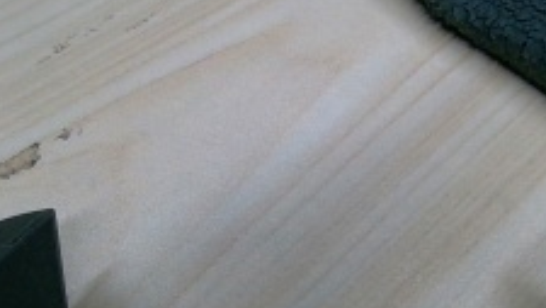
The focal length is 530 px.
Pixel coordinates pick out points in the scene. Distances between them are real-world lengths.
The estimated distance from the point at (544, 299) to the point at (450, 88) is 0.051 m.
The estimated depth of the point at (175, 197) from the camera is 0.109 m.
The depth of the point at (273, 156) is 0.114 m.
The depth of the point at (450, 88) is 0.123 m.
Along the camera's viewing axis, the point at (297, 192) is 0.109 m out.
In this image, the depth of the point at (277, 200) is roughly 0.108 m.
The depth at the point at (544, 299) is 0.098 m.
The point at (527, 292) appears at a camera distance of 0.099 m.
